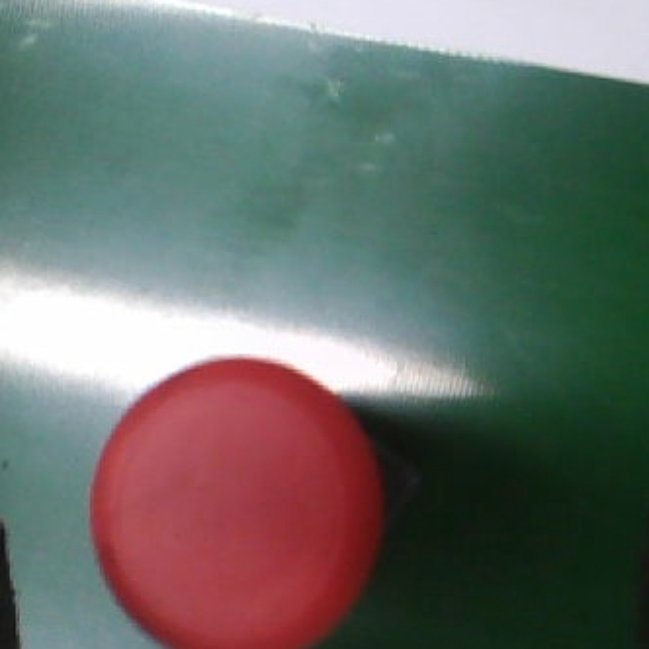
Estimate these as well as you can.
greater camera distance (the green conveyor belt, the red mushroom-cap push button): The green conveyor belt
the red mushroom-cap push button physical width: 0.038 m
